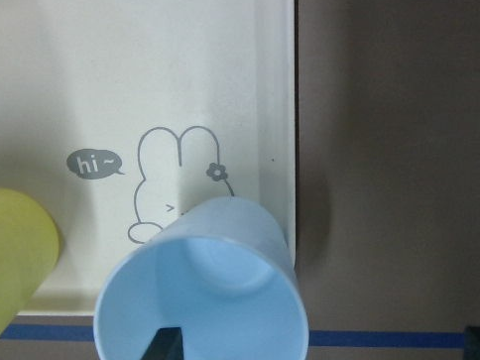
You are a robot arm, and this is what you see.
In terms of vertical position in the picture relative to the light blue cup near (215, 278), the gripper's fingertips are further down.
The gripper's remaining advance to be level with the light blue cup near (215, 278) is 3 inches.
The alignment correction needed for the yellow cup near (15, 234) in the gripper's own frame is 5 inches left and 1 inch up.
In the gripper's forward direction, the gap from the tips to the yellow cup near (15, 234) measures 2 inches.
